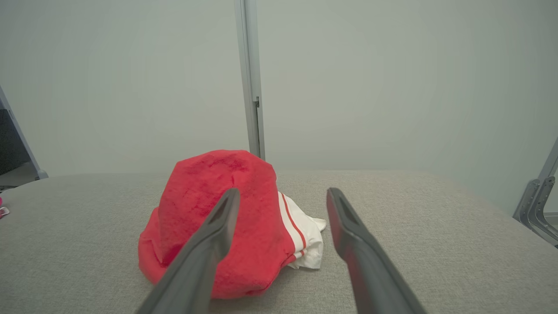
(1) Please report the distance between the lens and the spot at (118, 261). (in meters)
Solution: About 0.250 meters.
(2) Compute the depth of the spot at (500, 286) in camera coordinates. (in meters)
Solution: About 0.215 meters.
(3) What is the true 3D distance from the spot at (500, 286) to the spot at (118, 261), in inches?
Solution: About 16.7 inches.
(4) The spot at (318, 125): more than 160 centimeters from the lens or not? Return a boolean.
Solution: False
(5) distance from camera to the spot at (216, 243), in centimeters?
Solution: About 7.7 centimeters.
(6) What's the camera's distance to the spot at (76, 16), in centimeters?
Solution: About 65.4 centimeters.
